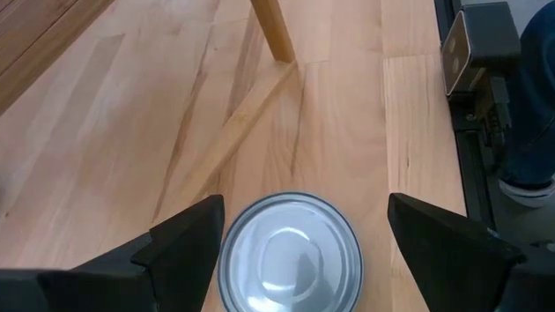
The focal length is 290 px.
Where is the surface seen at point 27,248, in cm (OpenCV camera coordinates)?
(-23.8, 8.8, 26.8)

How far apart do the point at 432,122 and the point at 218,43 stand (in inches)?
9.31

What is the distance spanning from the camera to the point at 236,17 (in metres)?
0.335

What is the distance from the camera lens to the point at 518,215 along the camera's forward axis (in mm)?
168

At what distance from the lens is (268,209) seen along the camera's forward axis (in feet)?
0.591

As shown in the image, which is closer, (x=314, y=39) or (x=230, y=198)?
(x=230, y=198)

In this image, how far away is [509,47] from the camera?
0.533 ft

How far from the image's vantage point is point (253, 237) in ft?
0.574

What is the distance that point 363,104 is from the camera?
0.232 m

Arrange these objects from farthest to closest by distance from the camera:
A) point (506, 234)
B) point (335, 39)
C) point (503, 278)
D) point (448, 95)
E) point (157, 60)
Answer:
point (157, 60) > point (335, 39) > point (448, 95) > point (506, 234) > point (503, 278)

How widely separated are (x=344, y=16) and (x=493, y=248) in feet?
0.896

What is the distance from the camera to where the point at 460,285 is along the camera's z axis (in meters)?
0.069

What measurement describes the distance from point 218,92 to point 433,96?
0.630 ft

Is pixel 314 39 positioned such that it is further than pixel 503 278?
Yes

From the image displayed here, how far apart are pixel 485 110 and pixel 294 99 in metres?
0.141

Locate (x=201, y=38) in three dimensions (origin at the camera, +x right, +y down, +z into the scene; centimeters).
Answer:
(-9.0, -13.8, 33.6)

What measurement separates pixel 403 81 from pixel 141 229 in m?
0.251

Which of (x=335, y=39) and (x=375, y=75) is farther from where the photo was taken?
(x=335, y=39)

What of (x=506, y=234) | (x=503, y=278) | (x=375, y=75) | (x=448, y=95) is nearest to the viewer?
(x=503, y=278)

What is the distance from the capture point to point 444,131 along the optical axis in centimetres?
20.4

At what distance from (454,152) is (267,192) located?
136 mm

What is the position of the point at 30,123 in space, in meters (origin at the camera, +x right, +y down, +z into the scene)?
(-0.316, -0.041, 0.361)

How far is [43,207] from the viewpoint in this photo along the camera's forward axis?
0.286m
